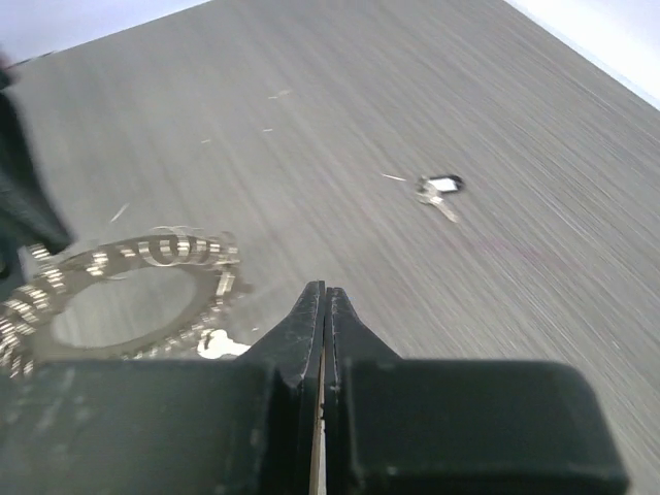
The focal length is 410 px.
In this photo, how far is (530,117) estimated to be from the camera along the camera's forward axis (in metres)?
0.474

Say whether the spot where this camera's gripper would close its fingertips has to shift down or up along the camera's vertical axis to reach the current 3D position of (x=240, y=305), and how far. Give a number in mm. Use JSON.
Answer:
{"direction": "down", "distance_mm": 36}

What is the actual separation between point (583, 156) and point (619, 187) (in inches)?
1.96

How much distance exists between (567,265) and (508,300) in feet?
0.236

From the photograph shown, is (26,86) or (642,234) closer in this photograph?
(642,234)

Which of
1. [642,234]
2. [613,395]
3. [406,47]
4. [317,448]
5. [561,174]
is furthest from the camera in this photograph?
[406,47]

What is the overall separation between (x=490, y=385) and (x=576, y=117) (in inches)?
21.43

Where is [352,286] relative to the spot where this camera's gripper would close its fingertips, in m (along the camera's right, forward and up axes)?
(0.022, 0.226, -0.018)

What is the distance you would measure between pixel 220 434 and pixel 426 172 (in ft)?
1.416

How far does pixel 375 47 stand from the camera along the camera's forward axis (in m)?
0.542

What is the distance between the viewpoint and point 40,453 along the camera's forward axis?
3.0cm

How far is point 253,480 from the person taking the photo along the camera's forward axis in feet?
0.107

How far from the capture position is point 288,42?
0.553 metres

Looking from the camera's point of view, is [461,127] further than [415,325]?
Yes

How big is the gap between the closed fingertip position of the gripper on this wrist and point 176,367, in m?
0.116

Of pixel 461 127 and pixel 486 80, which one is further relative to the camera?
pixel 486 80

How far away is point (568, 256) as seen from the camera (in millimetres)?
384

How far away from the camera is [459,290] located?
0.370 meters

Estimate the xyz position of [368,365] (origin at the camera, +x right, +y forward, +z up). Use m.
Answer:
(0.003, 0.034, -0.010)

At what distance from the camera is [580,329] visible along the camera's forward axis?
349 mm

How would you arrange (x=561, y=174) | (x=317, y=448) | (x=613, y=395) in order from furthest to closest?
(x=561, y=174) > (x=613, y=395) > (x=317, y=448)

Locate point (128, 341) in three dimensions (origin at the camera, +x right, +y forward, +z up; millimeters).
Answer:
(-179, 354, -84)

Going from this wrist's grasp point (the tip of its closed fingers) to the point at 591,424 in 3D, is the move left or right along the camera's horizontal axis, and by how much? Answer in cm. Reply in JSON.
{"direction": "right", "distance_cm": 2.3}

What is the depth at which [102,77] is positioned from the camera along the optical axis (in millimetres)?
529

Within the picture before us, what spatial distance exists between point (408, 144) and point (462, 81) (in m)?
0.130

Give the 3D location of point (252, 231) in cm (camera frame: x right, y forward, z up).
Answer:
(-8.0, 40.7, 1.6)

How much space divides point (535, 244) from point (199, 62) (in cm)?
47.3
